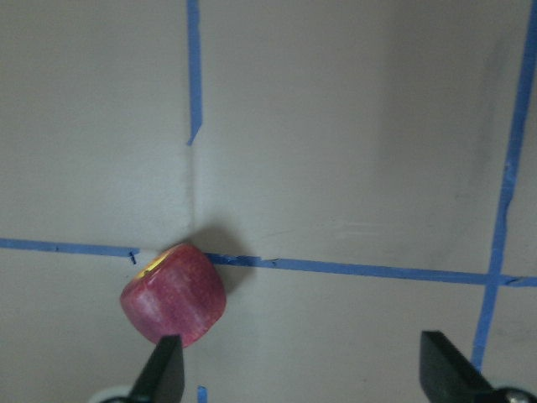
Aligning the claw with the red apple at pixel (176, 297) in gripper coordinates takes 3.1 inches to the left and 1.0 inches down.
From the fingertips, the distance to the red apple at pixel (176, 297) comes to 5.8 inches.
